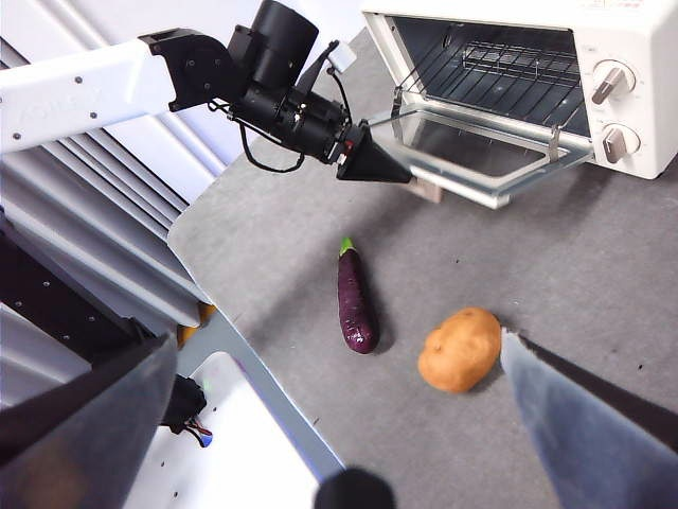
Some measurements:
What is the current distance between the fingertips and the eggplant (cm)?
~43.1 centimetres
